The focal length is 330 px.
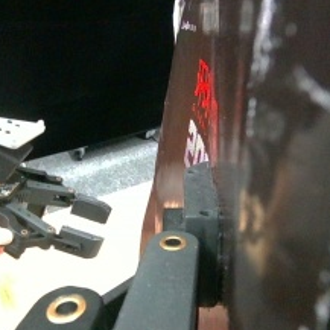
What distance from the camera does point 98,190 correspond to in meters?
1.52

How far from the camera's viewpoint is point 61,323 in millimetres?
57

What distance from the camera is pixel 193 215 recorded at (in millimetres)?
85

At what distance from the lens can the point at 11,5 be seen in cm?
109.3

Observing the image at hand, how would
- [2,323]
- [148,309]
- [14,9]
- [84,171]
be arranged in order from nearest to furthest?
[148,309], [2,323], [14,9], [84,171]

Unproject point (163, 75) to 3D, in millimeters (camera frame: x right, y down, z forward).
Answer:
(-4, -419, 1551)

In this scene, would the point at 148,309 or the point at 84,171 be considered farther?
the point at 84,171

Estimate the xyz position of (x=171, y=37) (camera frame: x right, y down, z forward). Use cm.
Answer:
(3.0, -55.8, 144.7)

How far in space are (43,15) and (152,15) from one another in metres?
0.42

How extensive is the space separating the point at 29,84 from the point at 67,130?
10.38 inches

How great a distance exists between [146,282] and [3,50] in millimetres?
1292

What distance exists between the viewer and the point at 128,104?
155.8 centimetres

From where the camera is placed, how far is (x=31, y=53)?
1.21 metres

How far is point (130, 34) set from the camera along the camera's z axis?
4.438 ft

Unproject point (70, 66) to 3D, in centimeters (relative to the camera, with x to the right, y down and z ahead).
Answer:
(-36.1, -38.2, 130.8)

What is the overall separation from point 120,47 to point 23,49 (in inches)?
14.54

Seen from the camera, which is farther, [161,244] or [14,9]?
[14,9]

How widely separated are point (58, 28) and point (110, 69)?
0.26 m

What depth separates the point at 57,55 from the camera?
1258 mm

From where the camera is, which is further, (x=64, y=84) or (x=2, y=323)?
(x=64, y=84)

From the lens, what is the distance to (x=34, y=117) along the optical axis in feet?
4.46

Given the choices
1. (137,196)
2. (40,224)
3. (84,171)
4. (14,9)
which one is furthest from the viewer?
(84,171)

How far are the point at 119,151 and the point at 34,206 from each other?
1469 millimetres
